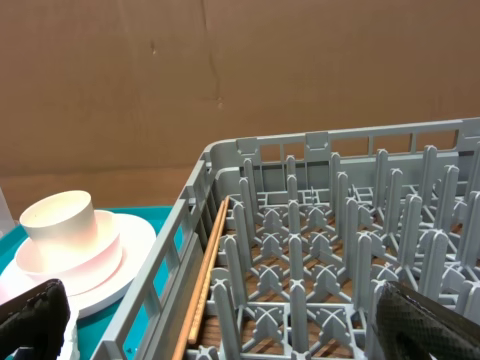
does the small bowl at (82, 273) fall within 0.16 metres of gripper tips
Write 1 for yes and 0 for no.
0
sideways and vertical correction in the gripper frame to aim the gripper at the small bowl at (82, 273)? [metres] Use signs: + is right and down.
-0.15, 0.16
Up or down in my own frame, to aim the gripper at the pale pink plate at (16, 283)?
down
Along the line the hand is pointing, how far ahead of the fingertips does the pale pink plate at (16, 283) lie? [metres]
0.21
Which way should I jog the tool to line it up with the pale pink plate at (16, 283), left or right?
left
